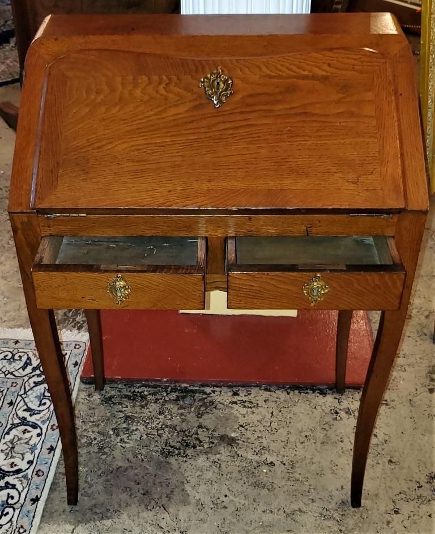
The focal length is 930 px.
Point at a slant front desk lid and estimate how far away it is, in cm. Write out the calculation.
Pixel: (220, 113)
Edges: (22, 113), (416, 113)
Span in the image = 416 - 22 = 394 px
Actual span ≈ 67.7 cm
Distance from the camera = focal length * actual span / span in the image = 930 * 67.7 / 394 = 159.8 cm
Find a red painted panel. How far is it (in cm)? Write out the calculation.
Pixel: (231, 348)
Edges: (88, 355), (369, 351)
Span in the image = sqrt((369 - 88)^2 + (355 - 351)^2) = 281 px
Actual span ≈ 68.6 cm
Distance from the camera = focal length * actual span / span in the image = 930 * 68.6 / 281 = 227.0 cm
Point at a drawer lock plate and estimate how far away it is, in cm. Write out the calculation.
Pixel: (217, 87)
Edges: (213, 71), (221, 105)
Span in the image = sqrt((221 - 213)^2 + (105 - 71)^2) = 35 px
Actual span ≈ 6.0 cm
Distance from the camera = focal length * actual span / span in the image = 930 * 6.0 / 35 = 159.4 cm
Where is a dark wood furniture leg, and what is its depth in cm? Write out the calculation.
Pixel: (384, 350)
Edges: (353, 506), (416, 213)
Span in the image = sqrt((416 - 353)^2 + (506 - 213)^2) = 300 px
Actual span ≈ 53.7 cm
Distance from the camera = focal length * actual span / span in the image = 930 * 53.7 / 300 = 166.5 cm
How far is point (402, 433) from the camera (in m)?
2.080
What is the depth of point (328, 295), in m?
1.566
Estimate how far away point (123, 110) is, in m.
1.615
